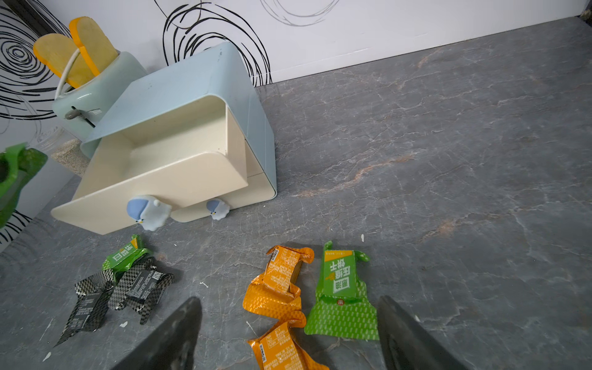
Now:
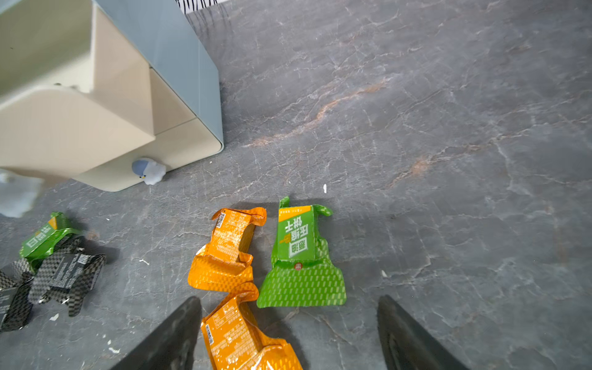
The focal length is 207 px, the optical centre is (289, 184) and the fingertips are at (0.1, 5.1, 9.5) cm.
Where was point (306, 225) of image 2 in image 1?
[348, 266]
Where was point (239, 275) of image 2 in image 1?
[289, 303]
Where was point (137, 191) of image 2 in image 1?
[201, 224]
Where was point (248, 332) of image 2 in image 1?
[297, 354]
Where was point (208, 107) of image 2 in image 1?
[269, 164]
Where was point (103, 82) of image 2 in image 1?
[231, 148]
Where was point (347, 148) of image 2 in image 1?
[381, 205]
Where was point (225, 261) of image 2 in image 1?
[277, 291]
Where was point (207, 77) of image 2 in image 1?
[268, 141]
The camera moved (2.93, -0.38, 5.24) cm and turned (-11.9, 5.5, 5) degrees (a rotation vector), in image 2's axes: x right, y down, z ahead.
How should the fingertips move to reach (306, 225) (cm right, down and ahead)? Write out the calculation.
In image 1: (348, 266)
Lens distortion: small
With the camera's turn undone = (348, 266) rotated by (11.9, -5.5, -5) degrees = (329, 214)
Parallax in x = 329 - 306 = 23 px
Pixels from centre = 329 - 289 = 40 px
Depth = (focal length * move right - pixels from centre * move ahead) / parallax = (207 * 2.93 - 40 * 5.24) / 23 = (606.51 - 209.6) / 23 = 396.91 / 23 = 17.3 cm
Right of the camera ~ 1.4 cm
Down from the camera ~ 3.2 cm
From the fingertips = (right, down, depth) - fingertips = (1.4, 3.2, 17.3) - (0.1, 5.1, 9.5) = (1.3, -1.9, 7.8) cm
Between the fingers? no
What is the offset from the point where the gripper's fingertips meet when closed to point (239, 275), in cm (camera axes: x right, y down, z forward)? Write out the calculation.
In image 1: (289, 303)
Lens distortion: small
With the camera's turn undone = (289, 303) rotated by (11.9, -5.5, -5) degrees = (278, 252)
Parallax in x = 278 - 239 = 39 px
Pixels from centre = 278 - 289 = -11 px
Depth = (focal length * move right - pixels from centre * move ahead) / parallax = (207 * 2.93 - (-11) * 5.24) / 39 = (606.51 - (-57.64)) / 39 = 664.15 / 39 = 17.0 cm
Right of the camera ~ -4.2 cm
Down from the camera ~ 7.0 cm
From the fingertips = (right, down, depth) - fingertips = (-4.2, 7.0, 17.0) - (0.1, 5.1, 9.5) = (-4.3, 1.9, 7.5) cm
Between the fingers? no
